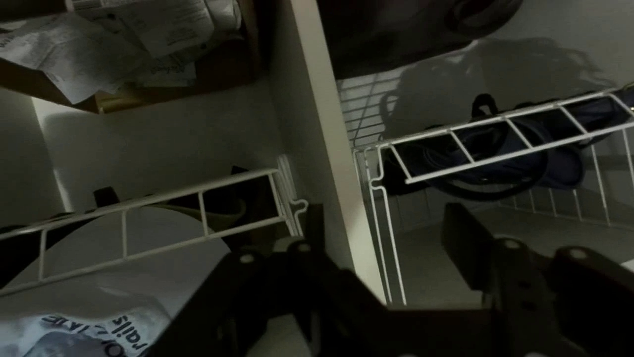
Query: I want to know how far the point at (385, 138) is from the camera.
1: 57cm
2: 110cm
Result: 1: 57cm
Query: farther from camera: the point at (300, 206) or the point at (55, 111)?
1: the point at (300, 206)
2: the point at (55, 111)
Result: 2: the point at (55, 111)
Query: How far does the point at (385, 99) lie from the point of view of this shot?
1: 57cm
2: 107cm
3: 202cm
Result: 1: 57cm
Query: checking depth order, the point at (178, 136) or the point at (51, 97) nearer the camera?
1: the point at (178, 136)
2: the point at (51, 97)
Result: 2: the point at (51, 97)
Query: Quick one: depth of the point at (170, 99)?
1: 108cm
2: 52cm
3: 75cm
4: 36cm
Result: 2: 52cm
